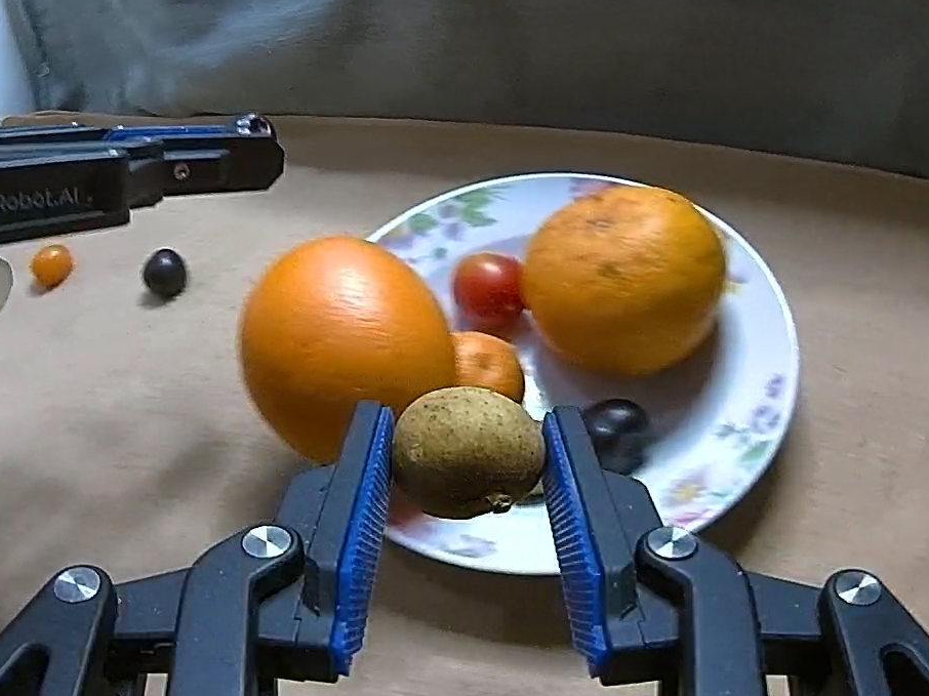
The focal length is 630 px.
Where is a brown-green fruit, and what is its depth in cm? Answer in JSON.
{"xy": [469, 452], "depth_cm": 11.6}
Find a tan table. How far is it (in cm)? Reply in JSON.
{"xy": [916, 488], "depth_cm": 17.1}
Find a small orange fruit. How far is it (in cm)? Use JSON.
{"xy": [52, 263], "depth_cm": 33.5}
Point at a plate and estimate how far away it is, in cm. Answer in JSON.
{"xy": [774, 394], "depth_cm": 18.6}
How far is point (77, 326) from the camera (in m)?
0.307
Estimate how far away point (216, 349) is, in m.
0.280
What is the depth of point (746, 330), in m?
0.212
